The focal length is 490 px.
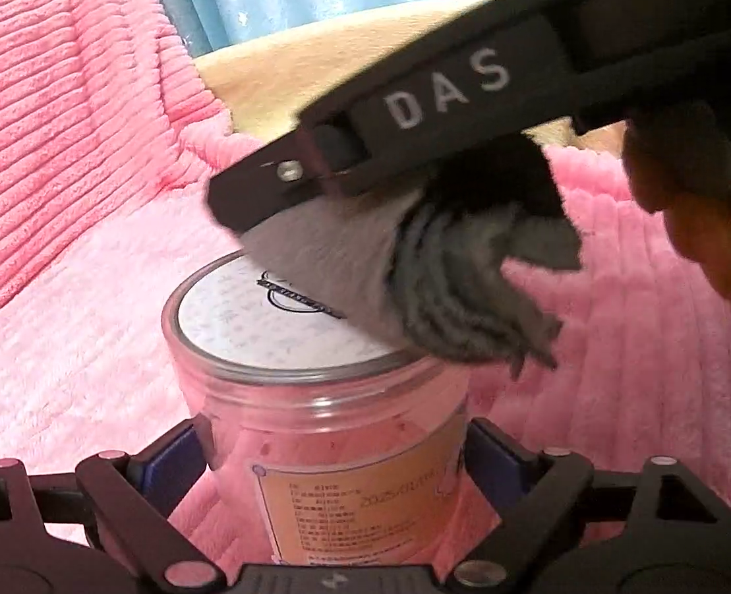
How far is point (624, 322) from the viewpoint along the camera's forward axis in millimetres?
208

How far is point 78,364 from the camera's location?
10.59 inches

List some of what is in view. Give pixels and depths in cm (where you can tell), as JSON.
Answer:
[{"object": "white printed lid", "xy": [263, 320], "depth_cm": 11.2}, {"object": "clear plastic jar", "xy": [329, 405]}, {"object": "folded grey cloth", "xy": [436, 287]}]

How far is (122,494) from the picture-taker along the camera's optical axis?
7.8 centimetres

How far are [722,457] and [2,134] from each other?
555 millimetres

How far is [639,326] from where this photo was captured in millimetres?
203

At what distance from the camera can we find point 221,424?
0.338ft

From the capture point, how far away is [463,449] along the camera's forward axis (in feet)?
0.41

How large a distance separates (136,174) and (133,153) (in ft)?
0.08

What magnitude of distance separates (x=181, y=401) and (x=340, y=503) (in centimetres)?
14.7

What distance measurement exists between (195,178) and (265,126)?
0.334 feet

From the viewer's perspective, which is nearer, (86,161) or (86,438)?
(86,438)

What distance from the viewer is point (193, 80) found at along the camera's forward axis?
0.52 metres

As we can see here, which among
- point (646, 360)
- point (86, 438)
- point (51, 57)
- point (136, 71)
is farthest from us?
point (136, 71)

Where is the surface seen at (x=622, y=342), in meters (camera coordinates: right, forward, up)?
(0.114, 0.197, -0.019)

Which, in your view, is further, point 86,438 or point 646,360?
point 86,438

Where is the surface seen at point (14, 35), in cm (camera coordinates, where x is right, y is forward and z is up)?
(-34.4, 34.7, 26.8)

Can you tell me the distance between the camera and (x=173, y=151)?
0.51 m
